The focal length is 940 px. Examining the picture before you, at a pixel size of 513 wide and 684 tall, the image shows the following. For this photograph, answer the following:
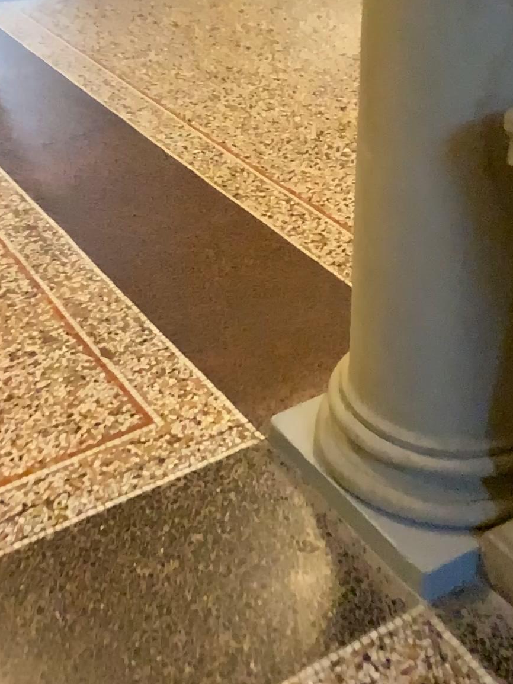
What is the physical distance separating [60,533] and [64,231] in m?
1.28

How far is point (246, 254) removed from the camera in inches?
108

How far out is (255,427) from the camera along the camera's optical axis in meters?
2.10

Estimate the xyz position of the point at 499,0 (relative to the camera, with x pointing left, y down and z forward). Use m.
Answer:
(-0.32, -0.45, 1.25)

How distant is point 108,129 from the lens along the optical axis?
140 inches

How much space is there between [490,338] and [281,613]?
62 cm

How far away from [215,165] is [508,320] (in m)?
1.85

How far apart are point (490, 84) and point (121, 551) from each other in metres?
1.09

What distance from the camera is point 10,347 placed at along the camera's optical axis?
2.40 m

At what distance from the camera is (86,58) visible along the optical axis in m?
4.24

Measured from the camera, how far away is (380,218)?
4.99 ft

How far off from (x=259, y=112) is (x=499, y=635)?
2463 millimetres

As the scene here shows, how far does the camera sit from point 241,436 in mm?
2078

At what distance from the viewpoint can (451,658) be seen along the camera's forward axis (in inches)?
63.1

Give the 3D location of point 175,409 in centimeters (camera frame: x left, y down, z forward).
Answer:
(19, 16, 216)

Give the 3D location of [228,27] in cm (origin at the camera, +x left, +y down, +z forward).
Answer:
(13, -149, 448)

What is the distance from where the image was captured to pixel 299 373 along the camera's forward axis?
2.25 m
